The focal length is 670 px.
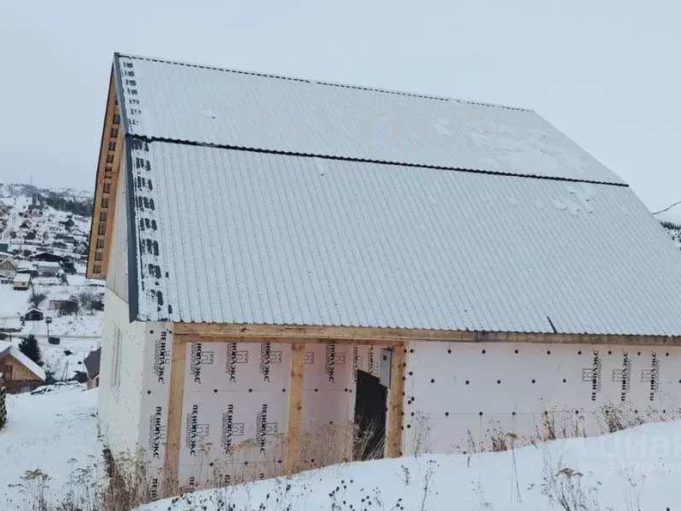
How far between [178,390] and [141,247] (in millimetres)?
1987

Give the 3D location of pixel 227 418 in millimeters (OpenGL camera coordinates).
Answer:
(-1641, -2364, -9803)

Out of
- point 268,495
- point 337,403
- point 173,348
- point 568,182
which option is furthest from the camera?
point 568,182

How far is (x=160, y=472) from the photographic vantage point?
29.5 feet

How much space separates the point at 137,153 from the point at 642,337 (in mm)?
8463

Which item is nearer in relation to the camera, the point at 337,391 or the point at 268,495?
the point at 268,495

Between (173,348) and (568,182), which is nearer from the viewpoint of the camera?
(173,348)

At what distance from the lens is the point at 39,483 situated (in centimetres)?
1024

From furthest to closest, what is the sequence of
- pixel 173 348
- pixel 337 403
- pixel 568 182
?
1. pixel 568 182
2. pixel 337 403
3. pixel 173 348

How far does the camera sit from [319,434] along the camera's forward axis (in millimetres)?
10479

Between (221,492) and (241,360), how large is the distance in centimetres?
370

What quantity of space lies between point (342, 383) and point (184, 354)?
9.89 feet

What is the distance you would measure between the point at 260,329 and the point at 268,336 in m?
0.19

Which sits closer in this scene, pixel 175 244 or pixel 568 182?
pixel 175 244

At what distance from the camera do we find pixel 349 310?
9322mm

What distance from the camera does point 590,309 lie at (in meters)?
10.5

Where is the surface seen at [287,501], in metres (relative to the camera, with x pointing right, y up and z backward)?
(-0.49, -2.26, -6.23)

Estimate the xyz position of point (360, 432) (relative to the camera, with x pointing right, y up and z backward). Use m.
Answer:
(0.31, -2.78, -10.60)

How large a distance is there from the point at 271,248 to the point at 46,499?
4712mm

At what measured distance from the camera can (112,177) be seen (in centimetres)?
1534

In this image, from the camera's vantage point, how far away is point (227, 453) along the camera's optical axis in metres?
9.60

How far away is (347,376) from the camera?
11.0 metres

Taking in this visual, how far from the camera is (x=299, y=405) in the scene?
9342 mm
